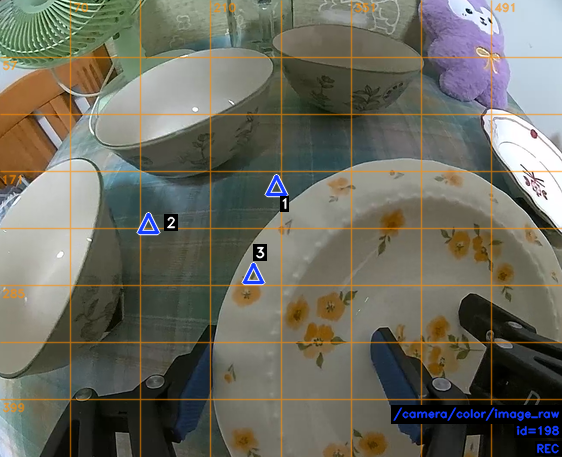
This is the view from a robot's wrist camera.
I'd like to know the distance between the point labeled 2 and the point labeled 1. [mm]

97 mm or so.

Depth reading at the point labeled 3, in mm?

I'd estimate 110 mm.

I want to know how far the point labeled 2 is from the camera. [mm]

Maybe 175 mm.

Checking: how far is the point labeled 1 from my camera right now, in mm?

Depth: 183 mm.

